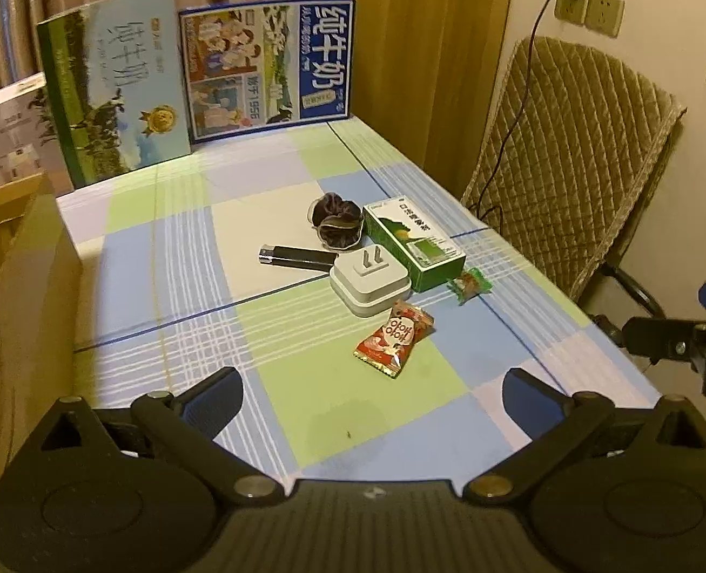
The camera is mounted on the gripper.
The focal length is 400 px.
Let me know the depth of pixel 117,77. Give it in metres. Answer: 0.434 metres
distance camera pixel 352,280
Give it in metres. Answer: 0.365 metres
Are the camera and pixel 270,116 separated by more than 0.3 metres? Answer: yes
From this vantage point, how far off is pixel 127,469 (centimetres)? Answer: 5.9 centimetres
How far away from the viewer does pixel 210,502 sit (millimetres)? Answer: 56 millimetres
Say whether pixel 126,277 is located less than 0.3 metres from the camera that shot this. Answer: no
